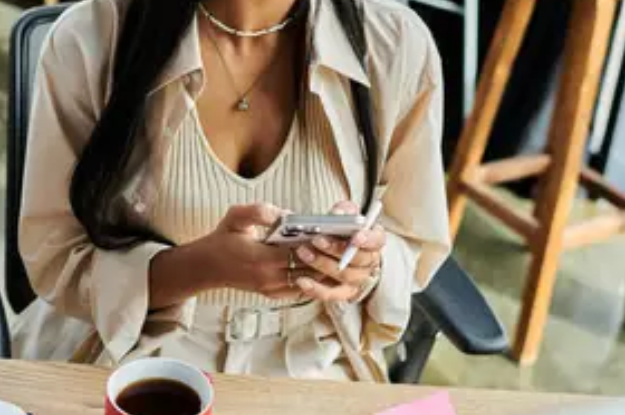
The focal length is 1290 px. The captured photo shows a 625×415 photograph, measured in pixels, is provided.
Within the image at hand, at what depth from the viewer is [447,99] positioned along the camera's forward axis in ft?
11.2

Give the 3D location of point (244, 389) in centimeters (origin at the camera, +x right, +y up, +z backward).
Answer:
(-7, -17, -124)

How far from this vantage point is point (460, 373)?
2567 millimetres

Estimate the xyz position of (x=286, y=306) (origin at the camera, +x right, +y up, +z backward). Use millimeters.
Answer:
(-30, -114, -1493)

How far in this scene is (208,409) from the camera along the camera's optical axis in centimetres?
108

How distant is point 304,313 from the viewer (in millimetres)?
1502

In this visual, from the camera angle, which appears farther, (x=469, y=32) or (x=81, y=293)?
(x=469, y=32)

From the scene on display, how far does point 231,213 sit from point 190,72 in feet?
0.65

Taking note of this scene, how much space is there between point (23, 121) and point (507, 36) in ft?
4.17

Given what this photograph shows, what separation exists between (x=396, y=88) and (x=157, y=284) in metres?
0.37

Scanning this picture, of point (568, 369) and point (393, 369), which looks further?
point (568, 369)

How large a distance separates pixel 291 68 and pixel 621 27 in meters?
1.76

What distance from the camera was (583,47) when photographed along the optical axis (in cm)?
242

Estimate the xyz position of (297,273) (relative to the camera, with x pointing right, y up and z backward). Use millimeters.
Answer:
(-16, -69, -1356)

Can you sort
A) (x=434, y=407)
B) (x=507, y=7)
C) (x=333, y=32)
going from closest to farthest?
(x=434, y=407) < (x=333, y=32) < (x=507, y=7)

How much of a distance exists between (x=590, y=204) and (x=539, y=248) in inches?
28.9

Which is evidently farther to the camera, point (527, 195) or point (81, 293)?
point (527, 195)

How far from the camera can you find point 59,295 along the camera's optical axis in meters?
1.44

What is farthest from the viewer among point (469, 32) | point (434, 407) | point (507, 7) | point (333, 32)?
point (469, 32)

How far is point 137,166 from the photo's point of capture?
147cm

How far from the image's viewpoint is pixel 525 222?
2.61 meters

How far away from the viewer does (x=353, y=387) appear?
1.28 meters

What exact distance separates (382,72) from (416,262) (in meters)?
0.23
